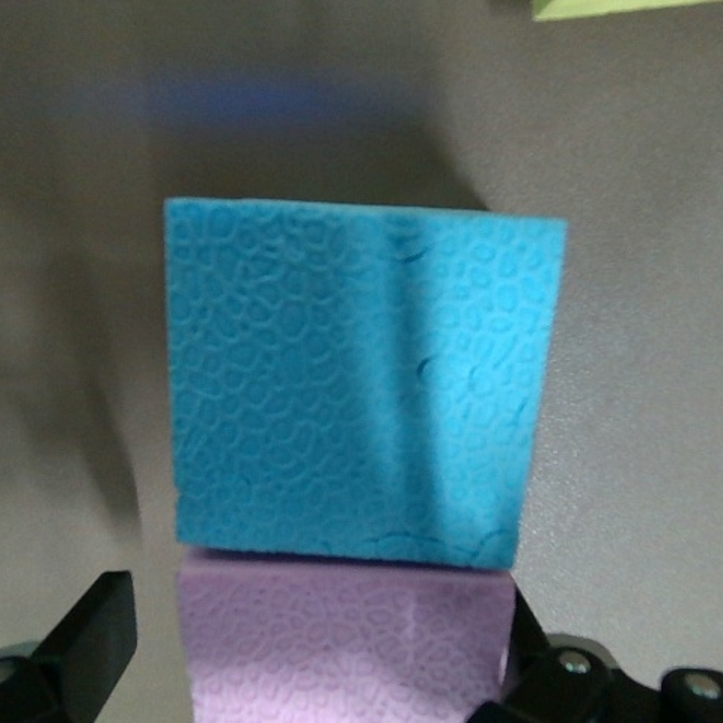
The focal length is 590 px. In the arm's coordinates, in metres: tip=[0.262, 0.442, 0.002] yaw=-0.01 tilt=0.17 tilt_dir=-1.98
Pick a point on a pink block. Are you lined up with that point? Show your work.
Pink block: pixel (342, 648)
Where the gripper would land: (310, 557)
Error right in the picture: about 0.014 m
Error up in the picture: about 0.022 m, after correcting for the viewing angle (in raw pixels, the point is below the landing spot)
Picture right, in the arm's axes = (cos(yaw), sin(yaw)) = (cos(-0.01), sin(-0.01)) = (1.000, -0.010)
Picture up, in the arm's axes = (-sin(yaw), cos(yaw)) = (0.010, 1.000)
Move = error right * picture right + error up * picture up = 0.014 * (1.000, -0.010) + 0.022 * (0.010, 1.000) = (0.014, 0.022) m
Target = tip + move = (0.262, 0.442) + (0.014, 0.022) = (0.276, 0.464) m
Length of the move = sqrt(0.014^2 + 0.022^2) = 0.026 m
Lined up (within 0.02 m)? 0.026 >= 0.02, so no
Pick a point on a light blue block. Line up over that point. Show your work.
Light blue block: pixel (365, 392)
Where the gripper would land: (310, 557)
Error right in the picture: about 0.018 m
Error up in the picture: about 0.071 m
Picture right, in the arm's axes = (cos(yaw), sin(yaw)) = (cos(-0.01), sin(-0.01)) = (1.000, -0.010)
Picture up, in the arm's axes = (-sin(yaw), cos(yaw)) = (0.010, 1.000)
Move = error right * picture right + error up * picture up = 0.018 * (1.000, -0.010) + 0.071 * (0.010, 1.000) = (0.019, 0.071) m
Target = tip + move = (0.262, 0.442) + (0.019, 0.071) = (0.281, 0.513) m
Length of the move = sqrt(0.019^2 + 0.071^2) = 0.073 m
Lined up to begin with (within 0.02 m)? 0.073 >= 0.02, so no
